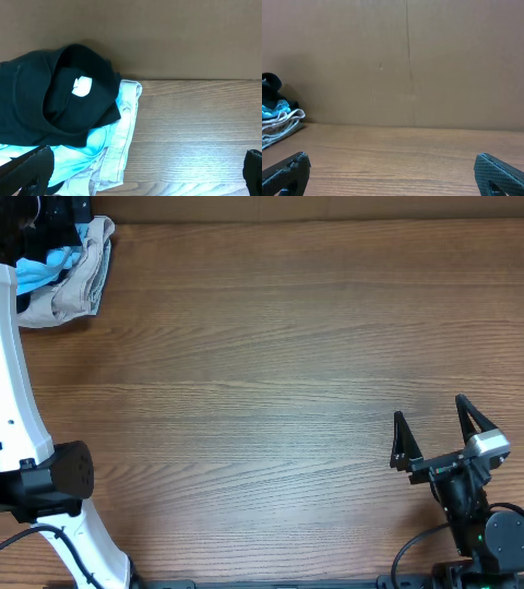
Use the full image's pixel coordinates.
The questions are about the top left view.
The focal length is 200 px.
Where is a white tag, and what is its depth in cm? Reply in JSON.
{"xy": [81, 85], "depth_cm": 29.7}
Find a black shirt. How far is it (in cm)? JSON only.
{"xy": [26, 98], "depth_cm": 27.0}
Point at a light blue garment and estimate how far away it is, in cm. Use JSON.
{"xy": [85, 150], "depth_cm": 31.9}
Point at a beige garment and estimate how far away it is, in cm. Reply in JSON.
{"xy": [126, 122], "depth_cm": 40.9}
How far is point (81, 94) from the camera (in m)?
0.292
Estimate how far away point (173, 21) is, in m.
0.324
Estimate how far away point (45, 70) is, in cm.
29.4
